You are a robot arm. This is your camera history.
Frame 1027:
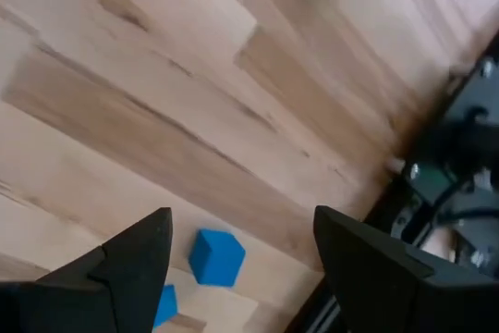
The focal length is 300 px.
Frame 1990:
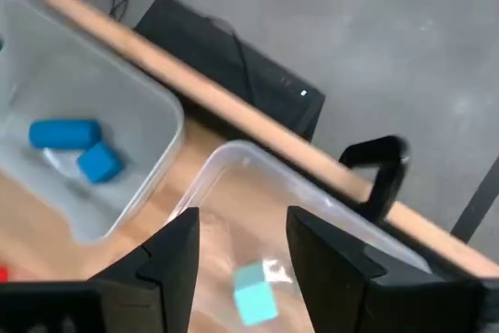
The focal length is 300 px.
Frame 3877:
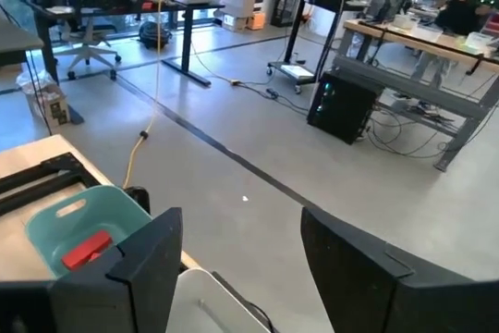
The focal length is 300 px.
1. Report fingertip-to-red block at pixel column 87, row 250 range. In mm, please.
Approximately 433 millimetres
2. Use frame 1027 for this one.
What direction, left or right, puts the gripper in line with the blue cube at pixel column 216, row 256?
Left
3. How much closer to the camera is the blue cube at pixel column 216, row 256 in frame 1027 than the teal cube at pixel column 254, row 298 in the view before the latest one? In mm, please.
32 millimetres
